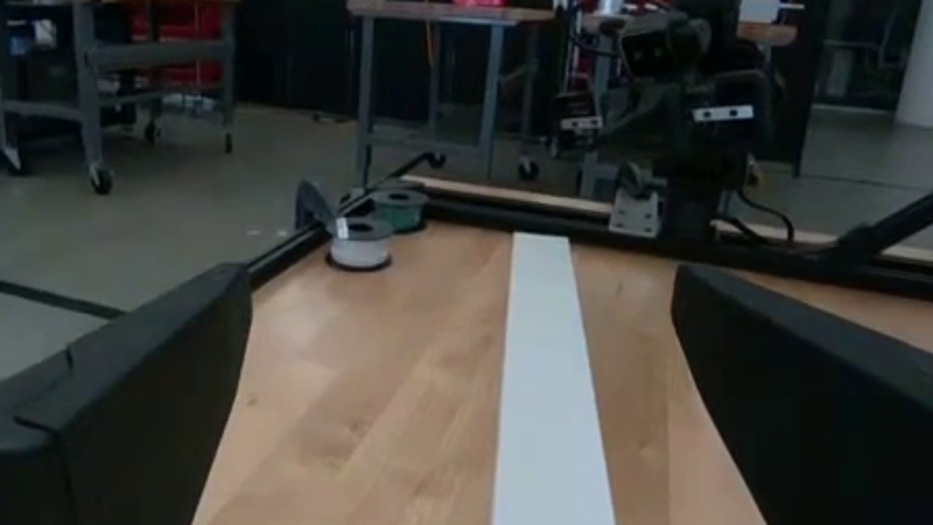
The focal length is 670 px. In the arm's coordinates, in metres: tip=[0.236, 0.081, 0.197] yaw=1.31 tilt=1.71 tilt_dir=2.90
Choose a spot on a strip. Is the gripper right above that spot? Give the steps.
Strip: at (552, 476)
Spot straight below the gripper: below the picture
Gap right in the picture ≈ 0.066 m
Gap up in the picture ≈ 0.179 m
Picture right, in the arm's axes = (cos(yaw), sin(yaw)) = (cos(1.31), sin(1.31)) = (0.258, 0.966)
Picture up, in the arm's axes = (-sin(yaw), cos(yaw)) = (-0.966, 0.258)
Move = gap right × picture right + gap up × picture up = 0.066 × (0.258, 0.966) + 0.179 × (-0.966, 0.258) = (-0.156, 0.110) m
Target = tip + move = (0.236, 0.081) + (-0.156, 0.110) = (0.080, 0.191) m
Length of the move = √((-0.156)² + 0.110²) = 0.191 m
Lined up (within 0.02 m)? 0.191 ≥ 0.02, so no
